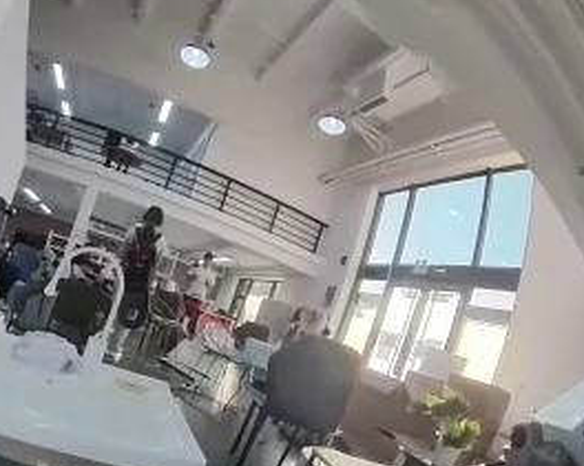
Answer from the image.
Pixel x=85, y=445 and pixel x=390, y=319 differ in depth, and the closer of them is pixel x=85, y=445.
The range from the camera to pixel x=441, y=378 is 383 cm.
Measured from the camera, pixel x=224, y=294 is 791 cm away.
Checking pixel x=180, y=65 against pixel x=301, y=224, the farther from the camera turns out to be pixel x=301, y=224.
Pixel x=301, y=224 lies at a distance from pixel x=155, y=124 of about 396 cm.
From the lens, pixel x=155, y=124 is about 682 cm away.
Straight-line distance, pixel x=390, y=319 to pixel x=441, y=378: 261 cm.
